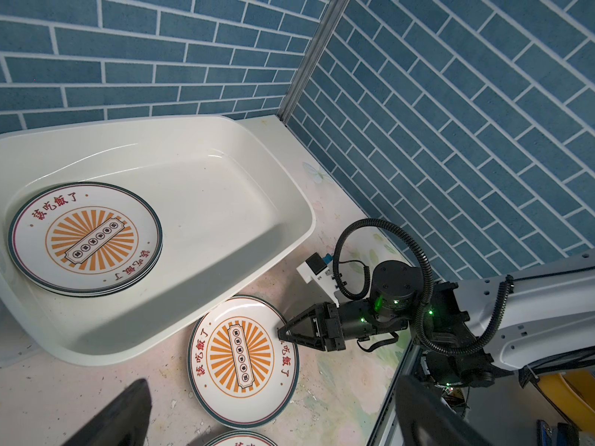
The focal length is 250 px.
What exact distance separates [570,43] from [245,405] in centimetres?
83.0

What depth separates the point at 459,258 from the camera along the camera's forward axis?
76.9cm

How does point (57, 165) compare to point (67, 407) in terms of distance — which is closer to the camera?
point (67, 407)

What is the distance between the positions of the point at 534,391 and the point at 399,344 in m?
0.489

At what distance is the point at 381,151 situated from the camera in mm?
799

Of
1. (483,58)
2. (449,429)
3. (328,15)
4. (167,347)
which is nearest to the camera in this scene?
(449,429)

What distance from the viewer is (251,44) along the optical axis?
61.4 cm

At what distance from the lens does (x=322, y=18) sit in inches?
29.29

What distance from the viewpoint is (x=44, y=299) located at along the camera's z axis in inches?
10.92

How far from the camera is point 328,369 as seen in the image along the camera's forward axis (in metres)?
0.443

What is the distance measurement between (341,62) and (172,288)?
742 mm

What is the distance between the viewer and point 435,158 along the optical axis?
72.7 cm

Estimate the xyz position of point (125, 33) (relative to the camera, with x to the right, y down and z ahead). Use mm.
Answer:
(-280, -285, 403)

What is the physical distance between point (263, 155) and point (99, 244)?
0.355 meters

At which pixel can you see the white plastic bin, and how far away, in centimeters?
(118, 124), 39.2 centimeters

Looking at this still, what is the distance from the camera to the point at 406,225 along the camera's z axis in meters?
0.827

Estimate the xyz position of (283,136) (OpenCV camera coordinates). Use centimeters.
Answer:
(-5.1, -25.3, 82.2)

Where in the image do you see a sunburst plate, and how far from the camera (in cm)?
[243, 361], 37.2 cm

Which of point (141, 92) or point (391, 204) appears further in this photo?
point (391, 204)
